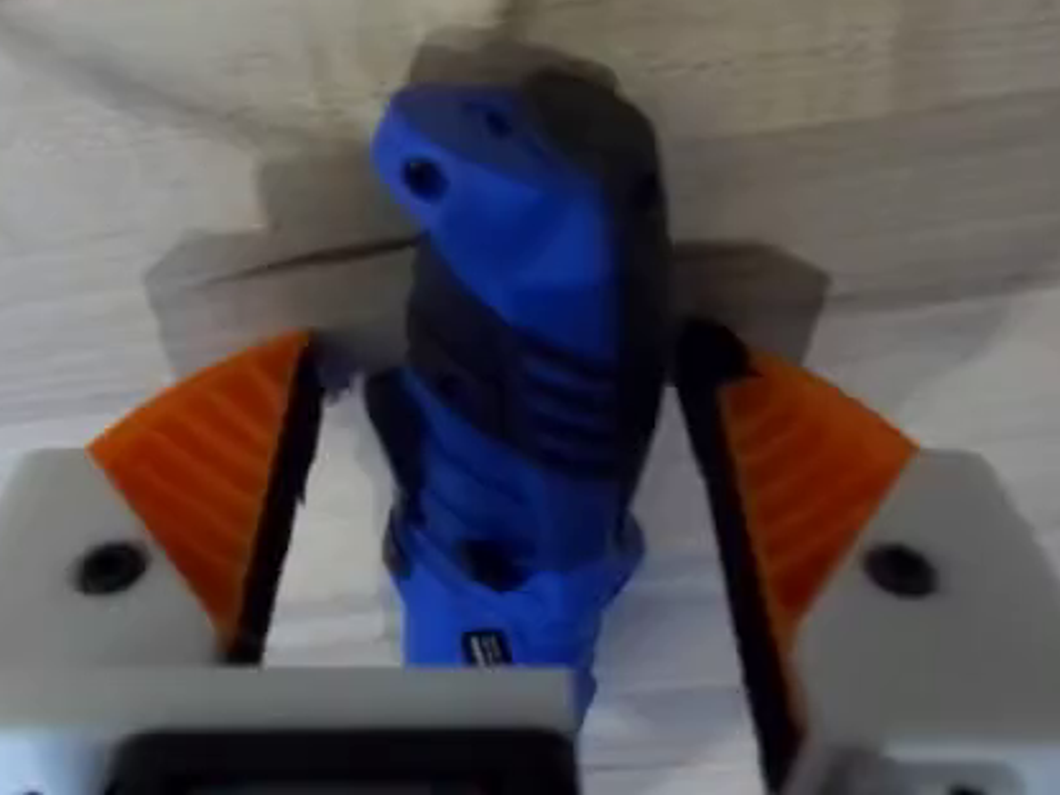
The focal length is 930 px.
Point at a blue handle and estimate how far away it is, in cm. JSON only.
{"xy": [513, 411], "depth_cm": 15.9}
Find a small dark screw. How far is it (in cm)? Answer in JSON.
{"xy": [118, 566], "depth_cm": 12.9}
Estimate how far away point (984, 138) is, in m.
0.17
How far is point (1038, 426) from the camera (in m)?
0.21
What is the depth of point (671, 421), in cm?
21.5
